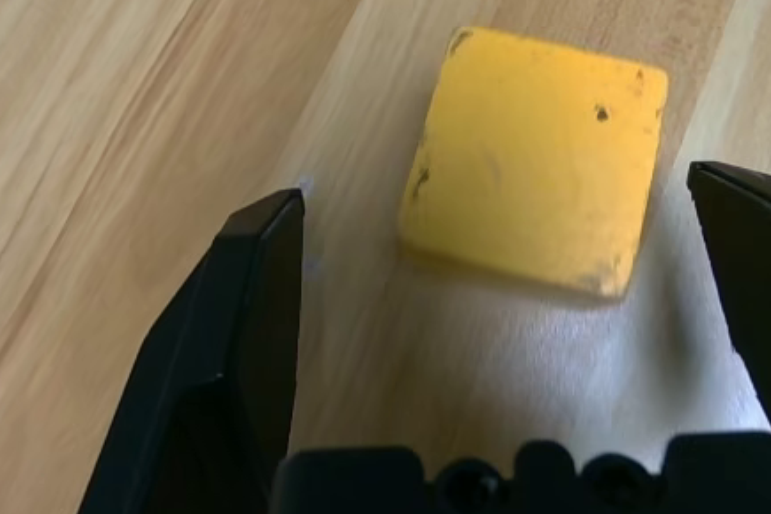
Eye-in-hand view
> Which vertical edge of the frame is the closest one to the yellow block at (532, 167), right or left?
right
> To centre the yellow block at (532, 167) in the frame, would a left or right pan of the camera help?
right
